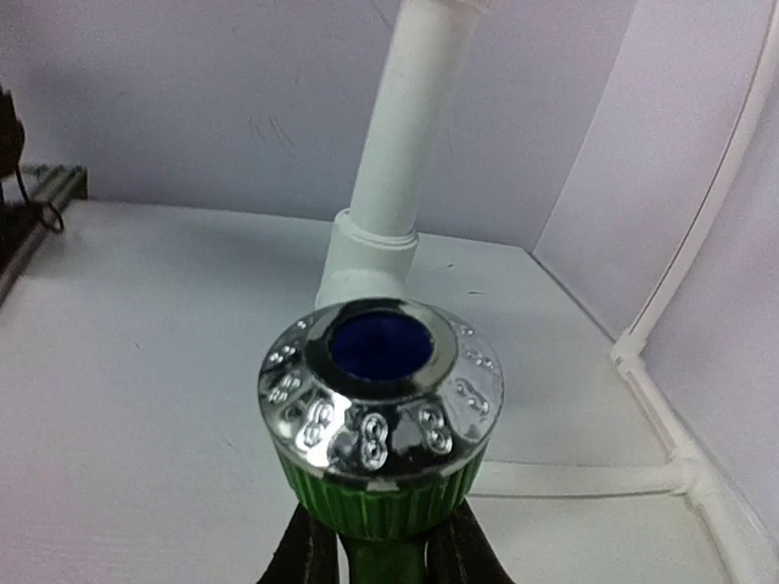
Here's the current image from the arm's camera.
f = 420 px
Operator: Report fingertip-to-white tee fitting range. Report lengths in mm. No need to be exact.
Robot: 87 mm
